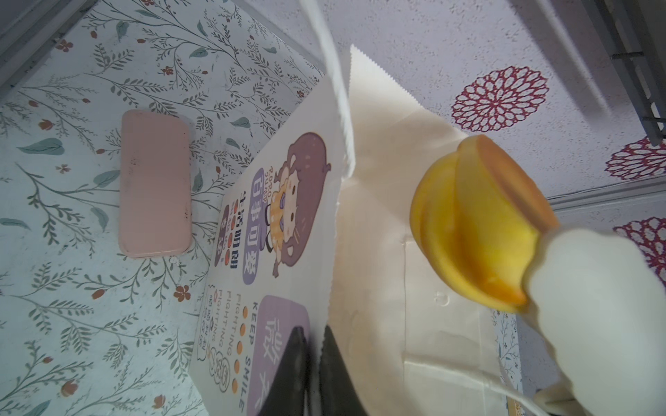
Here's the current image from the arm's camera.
Would a 30 cm advance of the TCP along its approach vector fall short of the pink case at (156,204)?
No
To get my fingers lined up with the pink case, which way and how far do I move sideways, in cm?
17.7 cm left
